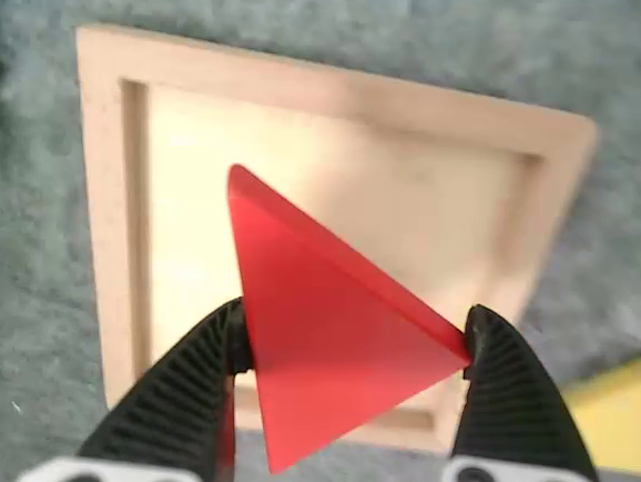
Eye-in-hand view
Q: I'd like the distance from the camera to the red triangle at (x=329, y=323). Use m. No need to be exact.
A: roughly 0.10 m
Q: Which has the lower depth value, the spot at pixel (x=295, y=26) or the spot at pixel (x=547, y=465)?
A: the spot at pixel (x=547, y=465)
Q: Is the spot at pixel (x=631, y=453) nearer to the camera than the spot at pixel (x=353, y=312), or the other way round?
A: the spot at pixel (x=353, y=312)
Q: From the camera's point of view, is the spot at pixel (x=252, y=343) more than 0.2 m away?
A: nope
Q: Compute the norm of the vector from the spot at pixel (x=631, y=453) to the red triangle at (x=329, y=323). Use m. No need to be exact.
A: roughly 0.14 m
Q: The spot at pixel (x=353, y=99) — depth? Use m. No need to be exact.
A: roughly 0.12 m
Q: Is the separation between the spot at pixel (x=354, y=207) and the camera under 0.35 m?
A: yep
